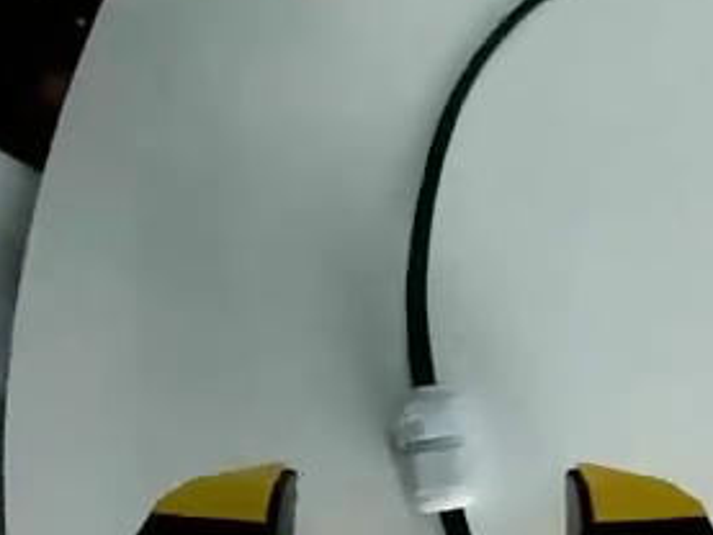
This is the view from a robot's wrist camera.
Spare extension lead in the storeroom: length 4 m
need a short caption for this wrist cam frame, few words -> Gripper above a cable on a table
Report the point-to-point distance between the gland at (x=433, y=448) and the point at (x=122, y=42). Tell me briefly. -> Around 32.6 centimeters.
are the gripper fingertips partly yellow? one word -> Yes
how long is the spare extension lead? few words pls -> 4 m
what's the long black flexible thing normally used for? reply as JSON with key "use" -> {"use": "carrying electrical power or signals"}
